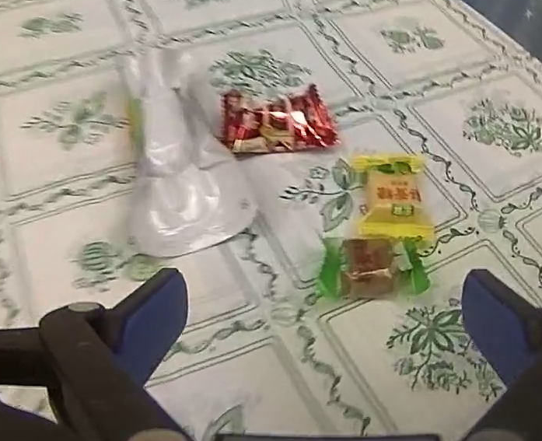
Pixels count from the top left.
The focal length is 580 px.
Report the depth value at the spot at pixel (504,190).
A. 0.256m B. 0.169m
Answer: A.
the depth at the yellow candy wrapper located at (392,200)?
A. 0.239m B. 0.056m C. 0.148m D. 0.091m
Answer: A.
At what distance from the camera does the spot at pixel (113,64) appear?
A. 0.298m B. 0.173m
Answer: A.
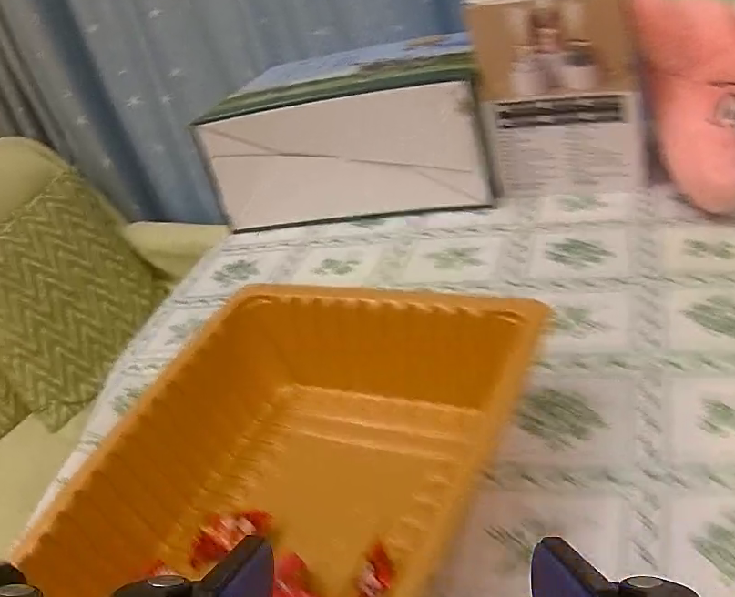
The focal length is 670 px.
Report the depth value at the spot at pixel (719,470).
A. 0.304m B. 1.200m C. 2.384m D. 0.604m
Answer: A.
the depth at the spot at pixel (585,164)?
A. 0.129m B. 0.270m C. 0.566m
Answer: C.
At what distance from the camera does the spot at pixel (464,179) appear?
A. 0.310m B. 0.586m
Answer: B.
